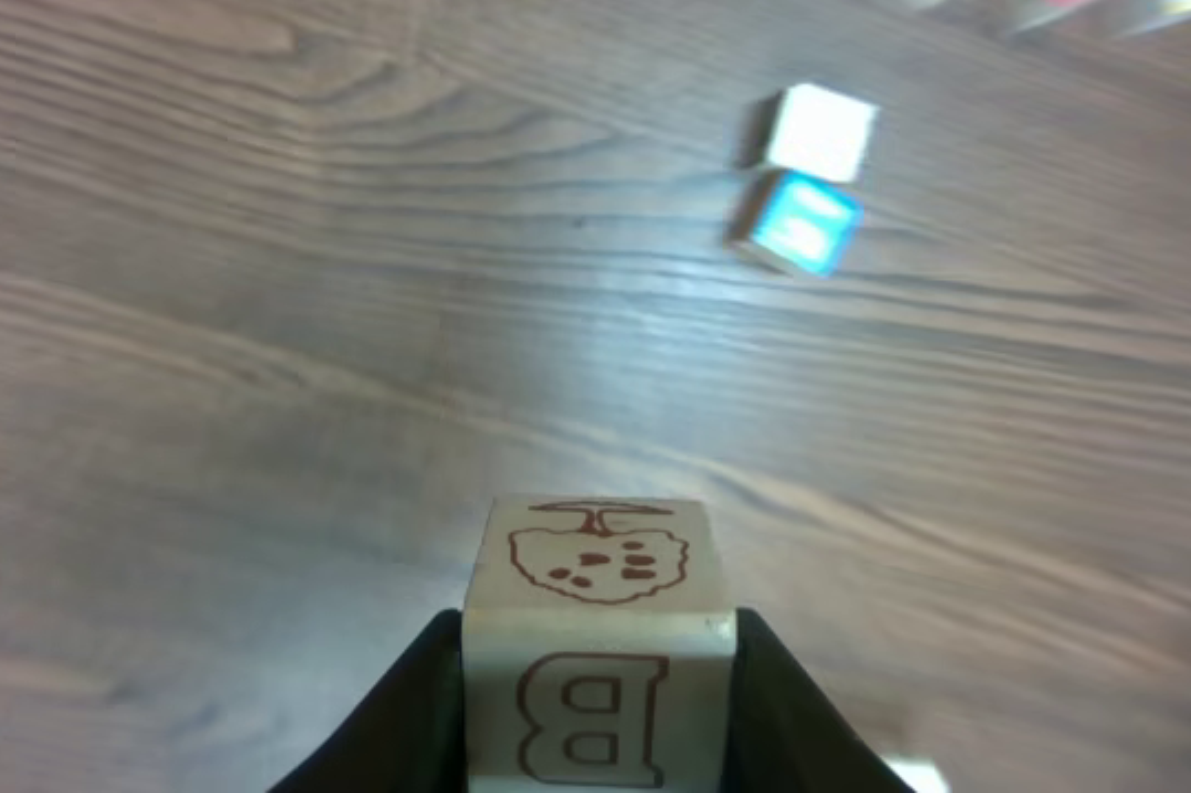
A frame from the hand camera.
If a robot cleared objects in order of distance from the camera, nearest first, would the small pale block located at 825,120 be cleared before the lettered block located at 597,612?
no
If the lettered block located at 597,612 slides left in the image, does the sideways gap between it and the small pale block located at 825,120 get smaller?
no
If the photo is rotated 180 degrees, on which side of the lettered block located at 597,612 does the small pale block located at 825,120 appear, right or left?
left
